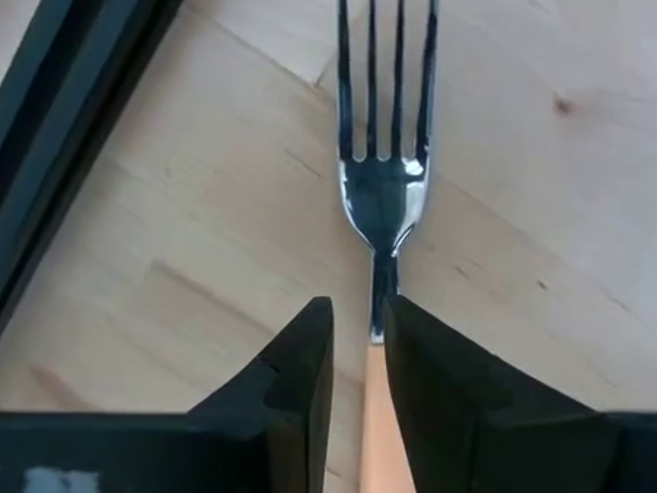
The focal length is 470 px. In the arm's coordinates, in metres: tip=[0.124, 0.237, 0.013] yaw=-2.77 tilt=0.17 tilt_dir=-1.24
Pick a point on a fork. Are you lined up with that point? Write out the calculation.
Fork: pixel (385, 184)
Where the gripper would land: (342, 285)
Gap right in the image: about 0.010 m
Gap up in the image: about 0.028 m
Image right, in the arm's axes = (cos(yaw), sin(yaw)) = (cos(-2.77), sin(-2.77)) = (-0.932, -0.363)
Image up, in the arm's axes = (-sin(yaw), cos(yaw)) = (0.363, -0.932)
Move = gap right * image right + gap up * image up = 0.010 * (-0.932, -0.363) + 0.028 * (0.363, -0.932) = (0.001, -0.030) m
New position = tip + move = (0.124, 0.237) + (0.001, -0.030) = (0.125, 0.207) m
Distance to move = sqrt(0.001^2 + (-0.030)^2) = 0.030 m
Lined up (within 0.02 m)? 0.030 >= 0.02, so no
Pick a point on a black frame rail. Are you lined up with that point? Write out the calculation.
Black frame rail: pixel (107, 9)
Where the gripper would land: (342, 285)
Gap right in the image: about -0.055 m
Gap up in the image: about 0.069 m
Image right, in the arm's axes = (cos(yaw), sin(yaw)) = (cos(-2.77), sin(-2.77)) = (-0.932, -0.363)
Image up, in the arm's axes = (-sin(yaw), cos(yaw)) = (0.363, -0.932)
Move = gap right * image right + gap up * image up = -0.055 * (-0.932, -0.363) + 0.069 * (0.363, -0.932) = (0.076, -0.044) m
New position = tip + move = (0.124, 0.237) + (0.076, -0.044) = (0.200, 0.193) m
Distance to move = sqrt(0.076^2 + (-0.044)^2) = 0.088 m
Lined up (within 0.02 m)? 0.088 >= 0.02, so no
